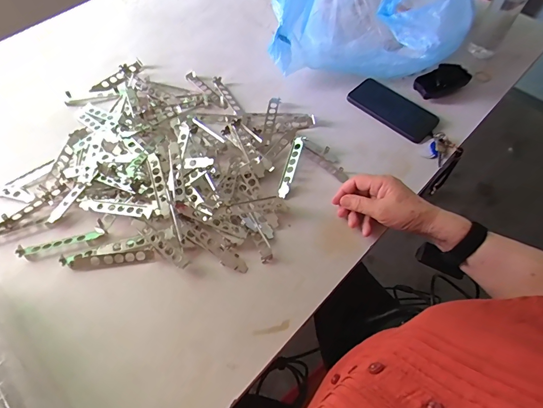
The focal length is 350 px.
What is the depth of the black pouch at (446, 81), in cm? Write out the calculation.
Endpoints: (421, 95), (465, 69)
Actual size ≈ 10.1 cm
Size in the image = √((465 − 421)² + (95 − 69)²) = 51 px
Distance from the camera = focal length × actual size / size in the image = 350 × 10.1 / 51 = 69.3 cm
